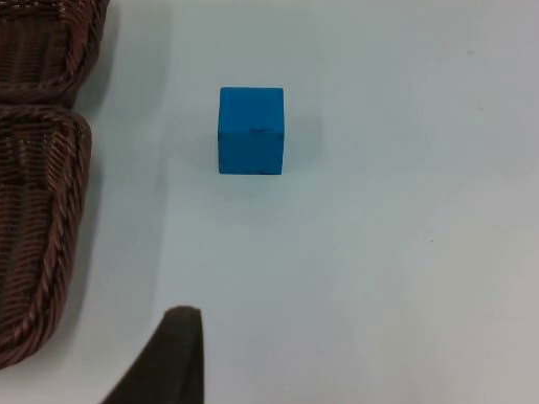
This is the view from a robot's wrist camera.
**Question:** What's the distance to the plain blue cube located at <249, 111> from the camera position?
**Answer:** It's roughly 475 millimeters from the lens.

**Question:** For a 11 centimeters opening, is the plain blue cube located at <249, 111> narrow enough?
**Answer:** Yep.

